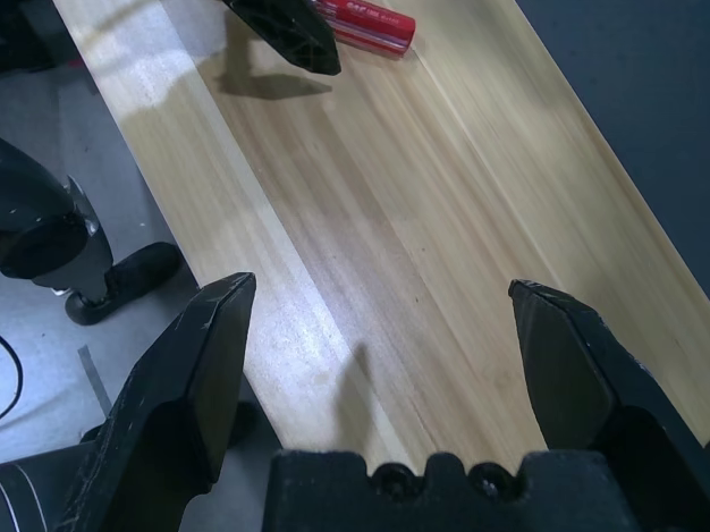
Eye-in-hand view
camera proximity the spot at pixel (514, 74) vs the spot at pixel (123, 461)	The spot at pixel (123, 461)
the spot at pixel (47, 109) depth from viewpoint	81.1 centimeters
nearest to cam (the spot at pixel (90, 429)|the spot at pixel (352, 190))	The spot at pixel (352, 190)
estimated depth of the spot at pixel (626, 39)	27.8 centimeters
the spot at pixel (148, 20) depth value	26.4 centimeters
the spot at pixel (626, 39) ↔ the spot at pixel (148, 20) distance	29.1 centimeters
